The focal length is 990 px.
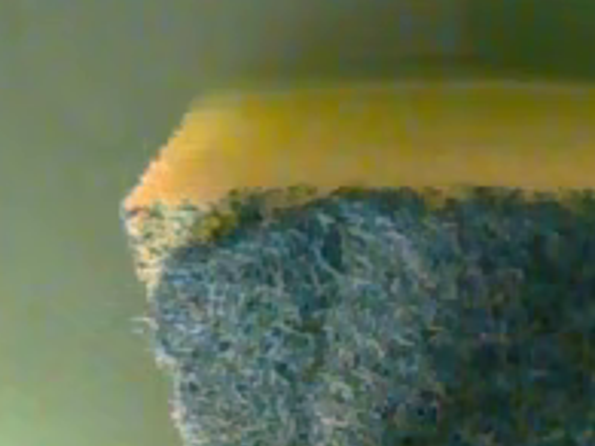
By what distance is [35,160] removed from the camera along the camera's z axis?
0.101 m

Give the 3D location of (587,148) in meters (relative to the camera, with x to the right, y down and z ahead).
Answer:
(0.022, -0.006, 0.072)

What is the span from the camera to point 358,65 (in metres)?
0.089

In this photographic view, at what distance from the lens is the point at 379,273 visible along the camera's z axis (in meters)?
0.071

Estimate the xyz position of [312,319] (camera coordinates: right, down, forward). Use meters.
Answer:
(0.001, 0.007, 0.074)

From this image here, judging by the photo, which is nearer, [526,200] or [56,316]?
[526,200]

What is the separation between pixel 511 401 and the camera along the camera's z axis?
71mm

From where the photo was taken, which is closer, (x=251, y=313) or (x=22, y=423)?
(x=251, y=313)

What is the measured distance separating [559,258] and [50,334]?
0.196ft

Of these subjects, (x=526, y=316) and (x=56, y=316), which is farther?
(x=56, y=316)

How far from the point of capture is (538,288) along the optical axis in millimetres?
68

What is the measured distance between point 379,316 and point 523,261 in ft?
0.037

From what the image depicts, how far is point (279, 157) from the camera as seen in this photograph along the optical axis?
77 mm

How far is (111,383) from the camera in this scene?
0.108 meters

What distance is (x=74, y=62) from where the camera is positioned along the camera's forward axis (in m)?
0.097

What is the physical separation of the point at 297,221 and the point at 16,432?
0.056 m

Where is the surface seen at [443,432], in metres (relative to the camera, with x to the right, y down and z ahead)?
(0.011, 0.016, 0.074)

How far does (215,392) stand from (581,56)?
4.1 cm

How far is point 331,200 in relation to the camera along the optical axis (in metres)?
0.070
